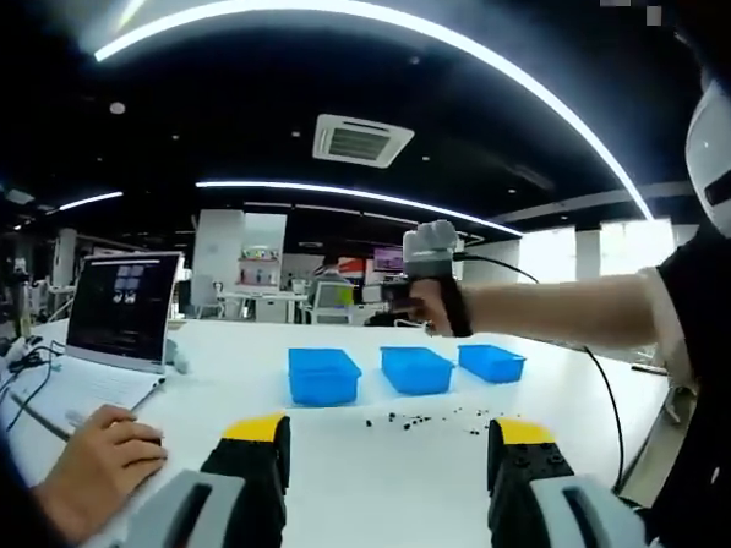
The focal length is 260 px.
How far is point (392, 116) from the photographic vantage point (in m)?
2.138

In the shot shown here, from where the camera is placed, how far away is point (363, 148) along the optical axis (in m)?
2.568

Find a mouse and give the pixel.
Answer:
(156, 442)

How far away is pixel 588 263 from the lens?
10.482 ft

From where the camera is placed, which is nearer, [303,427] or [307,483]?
[307,483]

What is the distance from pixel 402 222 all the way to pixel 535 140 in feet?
10.278

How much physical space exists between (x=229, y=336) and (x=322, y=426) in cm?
61.5

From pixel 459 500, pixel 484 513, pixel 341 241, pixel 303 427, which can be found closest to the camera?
pixel 484 513

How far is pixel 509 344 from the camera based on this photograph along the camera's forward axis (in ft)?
3.069

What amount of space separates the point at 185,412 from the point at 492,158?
3.265 metres

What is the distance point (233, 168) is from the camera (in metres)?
3.114

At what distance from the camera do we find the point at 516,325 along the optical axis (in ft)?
0.810

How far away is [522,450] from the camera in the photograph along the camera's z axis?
63 mm

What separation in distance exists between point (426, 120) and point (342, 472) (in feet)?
8.623

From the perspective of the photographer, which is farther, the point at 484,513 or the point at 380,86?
the point at 380,86

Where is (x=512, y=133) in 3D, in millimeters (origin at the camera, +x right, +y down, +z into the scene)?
(1422, -1461, 2006)

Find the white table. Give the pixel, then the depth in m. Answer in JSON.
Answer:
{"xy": [339, 475], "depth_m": 0.203}

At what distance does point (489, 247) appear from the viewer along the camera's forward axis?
4.869 m

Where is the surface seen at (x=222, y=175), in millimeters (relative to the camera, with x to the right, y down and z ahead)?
(-2171, -1542, 3281)

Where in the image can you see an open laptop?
(121, 311)
